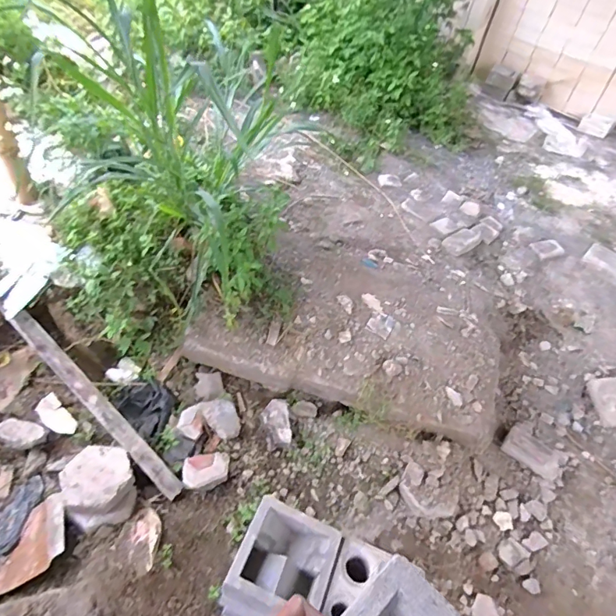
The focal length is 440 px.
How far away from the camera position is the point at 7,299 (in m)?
1.49

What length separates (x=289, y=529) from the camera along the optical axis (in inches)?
41.42

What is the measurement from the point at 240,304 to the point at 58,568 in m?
0.94

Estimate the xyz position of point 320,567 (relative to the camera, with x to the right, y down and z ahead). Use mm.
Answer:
(28, 571, 980)

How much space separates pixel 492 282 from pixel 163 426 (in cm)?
156.8

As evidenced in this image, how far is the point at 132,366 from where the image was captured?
170.3cm

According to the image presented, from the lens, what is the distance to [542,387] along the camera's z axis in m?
1.95

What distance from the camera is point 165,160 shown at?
4.682 ft

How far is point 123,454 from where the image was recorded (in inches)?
57.08

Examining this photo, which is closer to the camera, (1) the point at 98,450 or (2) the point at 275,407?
(1) the point at 98,450

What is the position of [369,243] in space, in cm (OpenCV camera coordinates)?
(29.0, -30.4, 210.5)

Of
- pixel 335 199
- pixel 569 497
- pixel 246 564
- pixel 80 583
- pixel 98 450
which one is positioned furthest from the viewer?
pixel 335 199

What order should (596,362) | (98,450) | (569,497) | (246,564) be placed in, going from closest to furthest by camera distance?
1. (246,564)
2. (98,450)
3. (569,497)
4. (596,362)

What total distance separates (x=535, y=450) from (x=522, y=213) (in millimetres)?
1384

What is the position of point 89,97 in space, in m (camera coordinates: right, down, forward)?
(-1.037, -0.997, 2.110)

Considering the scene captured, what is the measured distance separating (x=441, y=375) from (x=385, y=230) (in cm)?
86.8

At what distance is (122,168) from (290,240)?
2.317 ft

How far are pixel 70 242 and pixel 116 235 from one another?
0.18m

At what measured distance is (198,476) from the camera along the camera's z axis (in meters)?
1.49

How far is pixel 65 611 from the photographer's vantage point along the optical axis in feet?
3.83

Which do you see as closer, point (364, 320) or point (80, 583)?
point (80, 583)

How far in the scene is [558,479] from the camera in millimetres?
1665

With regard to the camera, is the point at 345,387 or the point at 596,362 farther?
the point at 596,362
